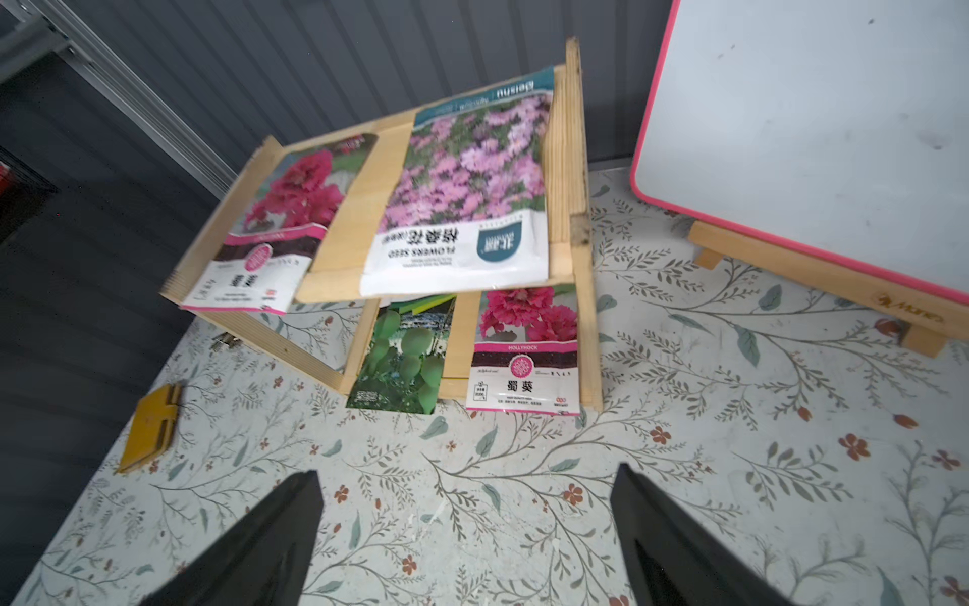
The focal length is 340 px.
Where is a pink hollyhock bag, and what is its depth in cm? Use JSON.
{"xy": [250, 279], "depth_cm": 25.4}
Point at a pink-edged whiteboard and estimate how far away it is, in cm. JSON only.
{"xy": [805, 131], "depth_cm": 26.4}
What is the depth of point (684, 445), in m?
0.29
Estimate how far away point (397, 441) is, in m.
0.39
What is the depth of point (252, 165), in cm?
33.9
